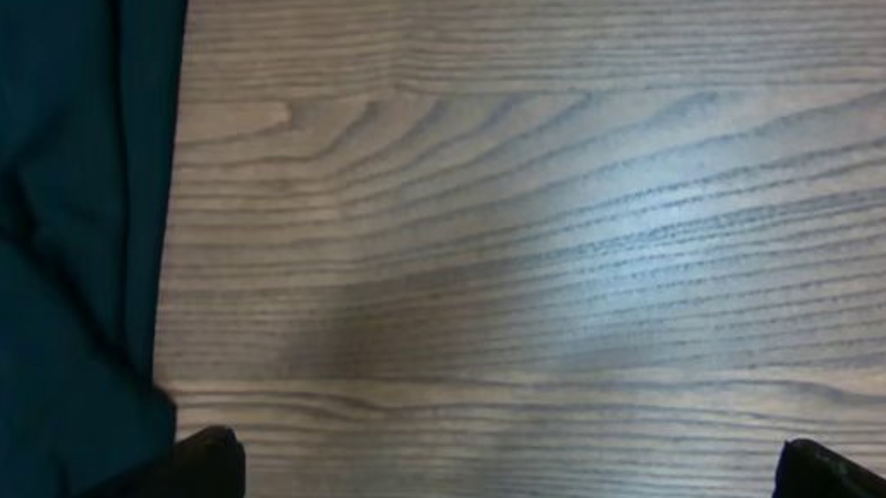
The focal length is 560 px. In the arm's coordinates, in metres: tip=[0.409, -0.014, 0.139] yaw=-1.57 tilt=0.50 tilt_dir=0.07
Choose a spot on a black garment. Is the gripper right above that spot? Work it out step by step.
Black garment: at (71, 12)
Going straight down, the gripper lands at: (523, 356)
Gap right in the picture: about -0.194 m
Gap up in the picture: about 0.145 m
Picture right, in the arm's axes = (cos(yaw), sin(yaw)) = (cos(-1.57), sin(-1.57)) = (0.001, -1.000)
Picture up, in the arm's axes = (-sin(yaw), cos(yaw)) = (1.000, 0.001)
Move = gap right * picture right + gap up * picture up = -0.194 * (0.001, -1.000) + 0.145 * (1.000, 0.001) = (0.145, 0.194) m
New position = tip + move = (0.409, -0.014) + (0.145, 0.194) = (0.554, 0.180) m
Length of the move = sqrt(0.145^2 + 0.194^2) = 0.242 m
Lined up (within 0.02 m)? 0.242 >= 0.02, so no
